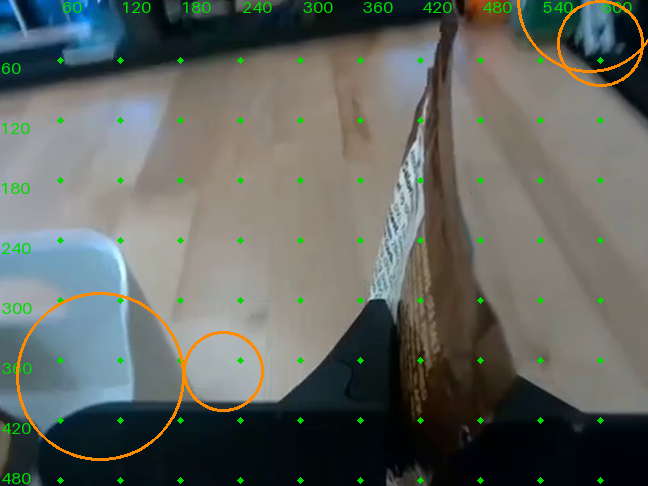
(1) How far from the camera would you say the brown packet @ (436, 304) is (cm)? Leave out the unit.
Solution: 6.7
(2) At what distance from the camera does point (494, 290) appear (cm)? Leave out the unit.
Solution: 19.2
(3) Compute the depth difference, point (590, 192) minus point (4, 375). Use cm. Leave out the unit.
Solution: 5.0
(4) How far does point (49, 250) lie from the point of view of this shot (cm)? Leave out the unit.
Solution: 13.4
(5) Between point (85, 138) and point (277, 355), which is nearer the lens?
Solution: point (277, 355)
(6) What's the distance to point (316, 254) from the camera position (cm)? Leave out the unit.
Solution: 22.5
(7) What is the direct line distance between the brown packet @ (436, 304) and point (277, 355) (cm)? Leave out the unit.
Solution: 13.1
